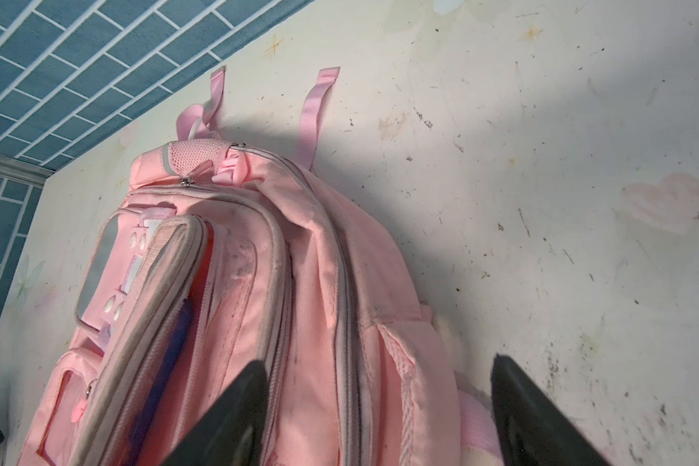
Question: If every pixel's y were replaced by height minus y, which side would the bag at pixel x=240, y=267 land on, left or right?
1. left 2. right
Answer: 1.

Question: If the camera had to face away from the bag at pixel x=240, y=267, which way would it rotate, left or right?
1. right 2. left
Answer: 1.

